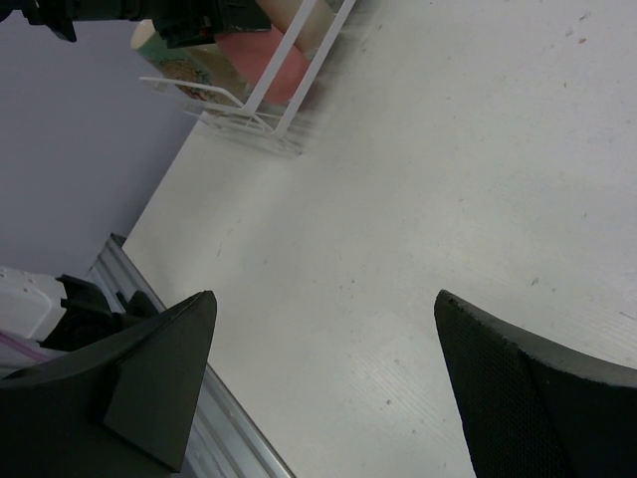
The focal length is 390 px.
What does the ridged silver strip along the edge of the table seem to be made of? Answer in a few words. Metal, probably aluminium
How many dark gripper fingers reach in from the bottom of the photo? There are two dark gripper fingers.
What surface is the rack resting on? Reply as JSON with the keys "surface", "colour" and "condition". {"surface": "tabletop", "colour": "white", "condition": "scuffed and speckled"}
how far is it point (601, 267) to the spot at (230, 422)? roughly 0.389 metres
